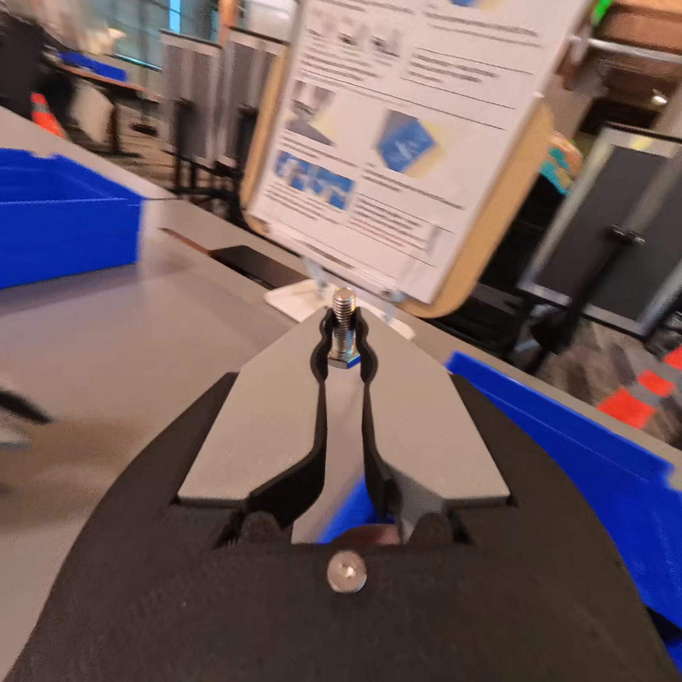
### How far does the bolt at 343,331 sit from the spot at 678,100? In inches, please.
Best guess: 284.9 in.

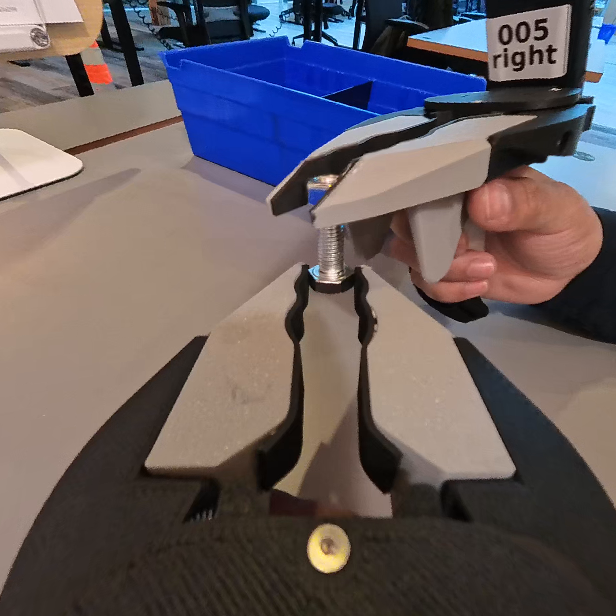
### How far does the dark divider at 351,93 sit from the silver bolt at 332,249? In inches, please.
Best guess: 14.7 in.

